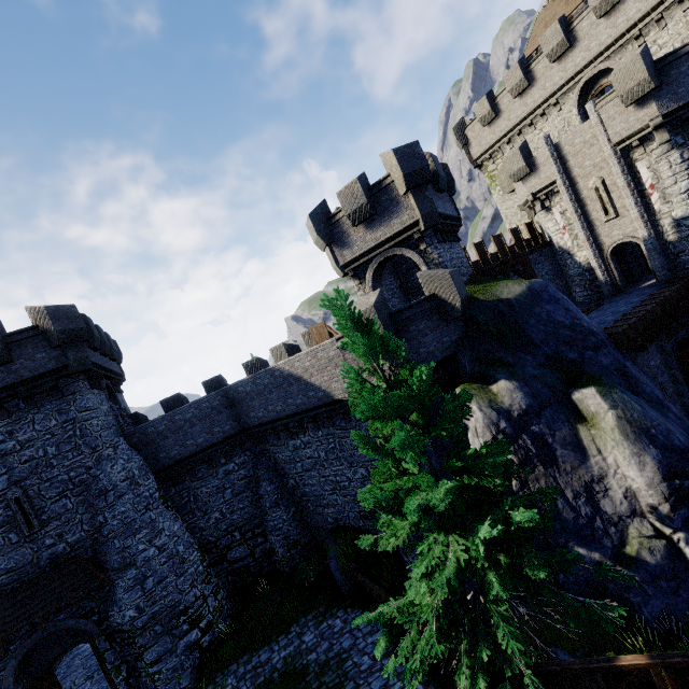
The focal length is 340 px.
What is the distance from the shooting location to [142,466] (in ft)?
55.4

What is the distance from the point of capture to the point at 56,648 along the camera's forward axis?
49.8 feet

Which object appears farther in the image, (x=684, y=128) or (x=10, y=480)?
(x=684, y=128)

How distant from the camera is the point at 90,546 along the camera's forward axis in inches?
607

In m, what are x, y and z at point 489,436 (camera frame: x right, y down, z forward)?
(5.03, 3.20, 11.98)

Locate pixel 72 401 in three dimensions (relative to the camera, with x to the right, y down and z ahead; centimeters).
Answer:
(-1258, 262, 1595)

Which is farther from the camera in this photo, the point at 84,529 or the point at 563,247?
the point at 563,247

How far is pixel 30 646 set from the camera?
14070mm

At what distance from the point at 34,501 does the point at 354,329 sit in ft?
54.0

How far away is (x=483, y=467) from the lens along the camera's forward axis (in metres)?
8.22

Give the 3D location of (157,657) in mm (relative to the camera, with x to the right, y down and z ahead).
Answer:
(-8112, 13582, 14961)

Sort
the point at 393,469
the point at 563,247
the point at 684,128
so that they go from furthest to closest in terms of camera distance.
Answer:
the point at 563,247, the point at 684,128, the point at 393,469

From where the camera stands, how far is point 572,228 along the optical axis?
23250 millimetres

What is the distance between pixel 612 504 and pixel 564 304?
8.03m

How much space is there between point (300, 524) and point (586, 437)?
14.6 meters

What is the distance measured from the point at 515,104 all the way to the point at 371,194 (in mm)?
19155

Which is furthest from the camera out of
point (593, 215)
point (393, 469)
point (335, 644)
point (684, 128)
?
point (593, 215)

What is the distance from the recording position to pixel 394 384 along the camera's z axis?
8.91m

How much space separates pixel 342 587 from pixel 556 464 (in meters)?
10.8

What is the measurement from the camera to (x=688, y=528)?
32.4ft

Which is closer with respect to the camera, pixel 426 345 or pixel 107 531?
pixel 426 345

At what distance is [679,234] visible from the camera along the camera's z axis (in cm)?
1897

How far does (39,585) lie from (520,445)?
19823 mm
